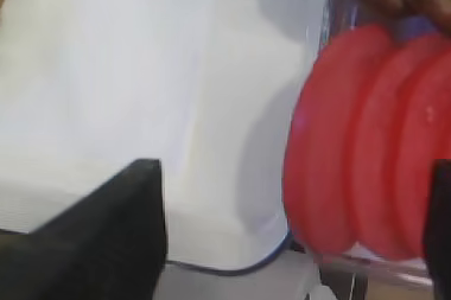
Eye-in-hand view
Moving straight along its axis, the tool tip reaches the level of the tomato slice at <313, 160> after 47 mm.
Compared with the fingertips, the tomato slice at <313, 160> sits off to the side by 6 mm to the right.
